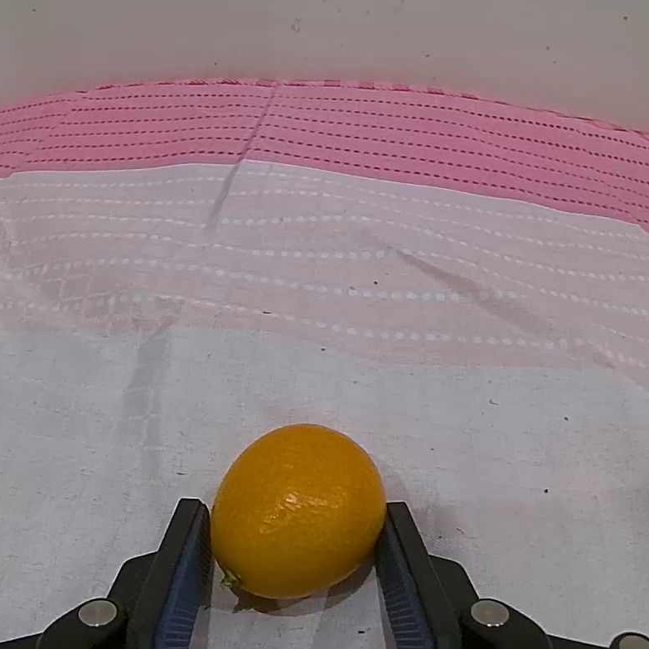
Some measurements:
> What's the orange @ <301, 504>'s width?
0.033 m.
